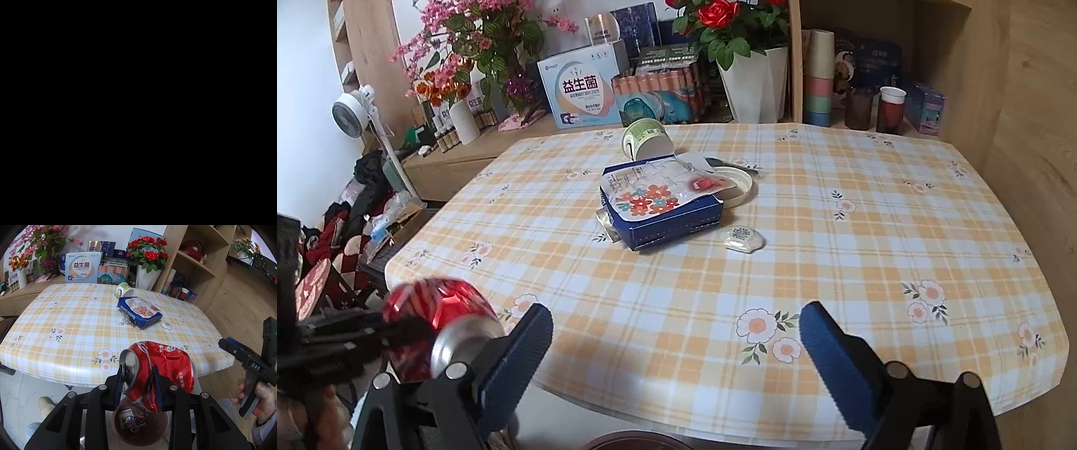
Estimate how far from the lens the crushed red soda can at <166, 363> is. Measure in metres. Leave out the unit.
0.14
Tell me the distance between the camera and the brown bin at <161, 429>. Measure in metres. Leave out the unit.
0.36
Which object lies further away from the lens, pixel <197, 297> or pixel <119, 414>?
pixel <197, 297>
If you stretched a string from the brown bin at <161, 429> straight to pixel <95, 306>, how long would it be in metres? Leave out the unit.
0.63
how far is it the crushed red soda can at <166, 363> to pixel <90, 278>
Measure in metres. Leave out the unit.
0.77
the depth at pixel <105, 313> in metres? Leave out the unit.
0.39
